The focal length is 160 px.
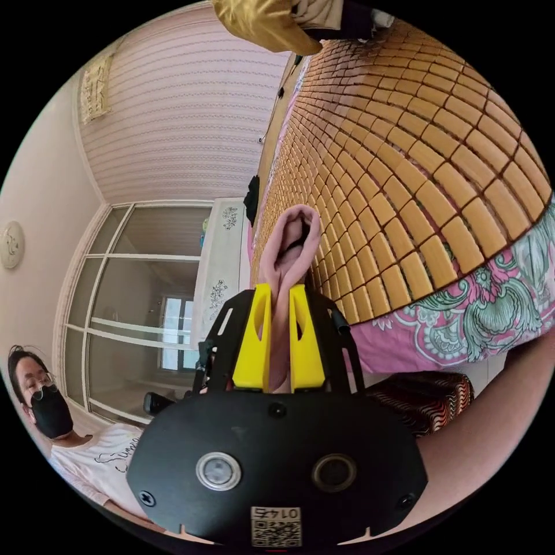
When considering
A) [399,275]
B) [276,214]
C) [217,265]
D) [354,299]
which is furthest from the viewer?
[217,265]

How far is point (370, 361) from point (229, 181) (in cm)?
217.5

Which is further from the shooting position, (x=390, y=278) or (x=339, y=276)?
(x=339, y=276)

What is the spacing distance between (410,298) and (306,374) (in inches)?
4.72

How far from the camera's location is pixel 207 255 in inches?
62.76

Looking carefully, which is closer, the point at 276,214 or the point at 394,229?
the point at 394,229

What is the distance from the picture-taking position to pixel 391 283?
0.14 metres

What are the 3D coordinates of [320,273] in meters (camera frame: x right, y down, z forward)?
(0.072, -0.018, 0.271)

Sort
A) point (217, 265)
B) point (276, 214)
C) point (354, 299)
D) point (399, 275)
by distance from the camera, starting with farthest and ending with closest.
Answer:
point (217, 265)
point (276, 214)
point (354, 299)
point (399, 275)

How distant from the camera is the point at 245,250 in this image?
5.441 ft

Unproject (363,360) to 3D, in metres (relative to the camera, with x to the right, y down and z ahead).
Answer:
(0.108, 0.097, 0.176)

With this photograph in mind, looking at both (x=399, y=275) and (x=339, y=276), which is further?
(x=339, y=276)

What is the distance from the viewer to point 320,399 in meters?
0.05

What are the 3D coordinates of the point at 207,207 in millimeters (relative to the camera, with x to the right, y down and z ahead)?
(-947, -1015, 1925)

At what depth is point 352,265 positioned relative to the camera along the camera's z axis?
0.19 meters

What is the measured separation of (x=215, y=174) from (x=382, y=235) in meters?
2.08

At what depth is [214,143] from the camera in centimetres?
124.3

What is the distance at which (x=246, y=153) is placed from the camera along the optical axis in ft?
4.66

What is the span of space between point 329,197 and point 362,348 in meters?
0.24

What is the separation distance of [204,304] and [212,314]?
0.12 m

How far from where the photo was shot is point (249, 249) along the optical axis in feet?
5.35

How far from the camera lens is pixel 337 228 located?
0.22 meters

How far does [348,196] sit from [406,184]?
0.10 m
